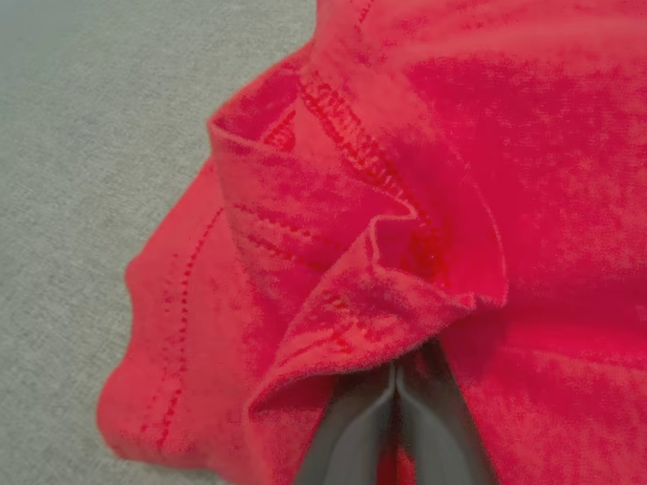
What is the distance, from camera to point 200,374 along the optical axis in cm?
9.9

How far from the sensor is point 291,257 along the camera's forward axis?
0.295 ft

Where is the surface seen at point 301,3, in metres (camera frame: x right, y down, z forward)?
(-0.011, -0.121, 0.250)

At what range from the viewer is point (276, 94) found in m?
0.117

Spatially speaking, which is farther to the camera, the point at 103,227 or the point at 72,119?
the point at 72,119

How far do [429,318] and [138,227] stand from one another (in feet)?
0.426

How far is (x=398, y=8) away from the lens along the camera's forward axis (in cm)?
11.7

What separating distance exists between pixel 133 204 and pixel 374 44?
0.114 meters

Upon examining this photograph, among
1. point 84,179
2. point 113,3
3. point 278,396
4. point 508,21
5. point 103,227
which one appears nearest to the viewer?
point 278,396

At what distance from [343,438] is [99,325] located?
0.113 metres

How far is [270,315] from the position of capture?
9.4 centimetres

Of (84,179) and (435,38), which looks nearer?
(435,38)

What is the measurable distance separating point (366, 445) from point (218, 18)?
0.255 metres

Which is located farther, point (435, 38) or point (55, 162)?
point (55, 162)

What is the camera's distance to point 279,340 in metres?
0.092

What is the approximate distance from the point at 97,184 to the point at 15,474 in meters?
0.109

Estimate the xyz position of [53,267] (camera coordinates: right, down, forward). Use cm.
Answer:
(-9.6, 0.9, 17.7)

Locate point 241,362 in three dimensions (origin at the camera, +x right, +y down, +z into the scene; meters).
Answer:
(-0.016, 0.024, 0.094)

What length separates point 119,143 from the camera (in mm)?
213

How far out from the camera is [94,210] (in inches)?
7.45

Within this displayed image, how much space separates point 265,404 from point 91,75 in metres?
0.244

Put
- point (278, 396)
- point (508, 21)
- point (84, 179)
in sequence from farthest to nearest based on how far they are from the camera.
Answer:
point (84, 179) → point (508, 21) → point (278, 396)

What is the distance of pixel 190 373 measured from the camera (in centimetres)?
10.0
